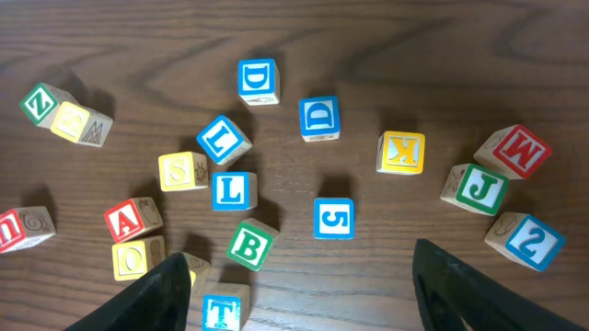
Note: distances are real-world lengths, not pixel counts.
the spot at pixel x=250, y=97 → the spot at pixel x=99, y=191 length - 6.9 inches
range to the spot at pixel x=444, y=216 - 9.7 inches
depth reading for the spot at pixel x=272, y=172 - 10.5 inches
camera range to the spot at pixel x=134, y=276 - 9.6 inches
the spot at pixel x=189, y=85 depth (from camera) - 11.1 inches
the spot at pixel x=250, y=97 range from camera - 9.8 inches
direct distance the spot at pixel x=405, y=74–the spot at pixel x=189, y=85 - 7.8 inches
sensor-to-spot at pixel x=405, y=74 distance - 10.2 inches
